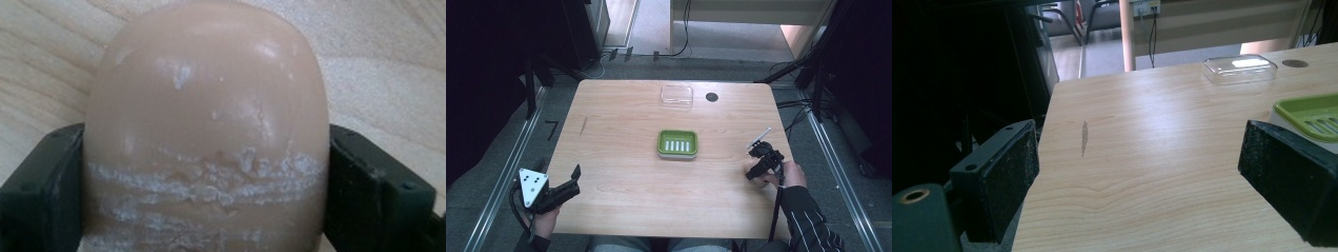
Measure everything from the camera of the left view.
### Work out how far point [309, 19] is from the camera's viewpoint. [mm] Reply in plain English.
In camera coordinates, point [309, 19] has a depth of 107 mm.

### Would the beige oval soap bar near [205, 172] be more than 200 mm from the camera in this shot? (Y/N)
N

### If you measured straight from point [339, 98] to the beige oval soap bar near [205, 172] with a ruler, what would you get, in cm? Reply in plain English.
Between point [339, 98] and the beige oval soap bar near [205, 172], the distance is 5.5 cm.

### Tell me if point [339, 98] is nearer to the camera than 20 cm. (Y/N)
Y

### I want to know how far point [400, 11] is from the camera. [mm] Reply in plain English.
Seen from the camera, point [400, 11] lies at a depth of 111 mm.

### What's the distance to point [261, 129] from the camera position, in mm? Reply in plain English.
The range from the camera to point [261, 129] is 76 mm.

